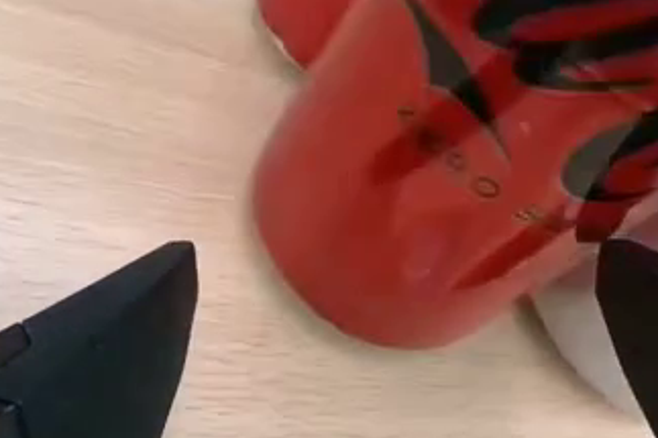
What's the lateral misalignment of the red can at x=512, y=86 relative to the jaws?
=> right by 1.3 cm
how far up or down should you move the gripper, in its own frame, to line up on the red can at x=512, y=86?
A) down by 3.1 cm
B) up by 3.1 cm
=> B
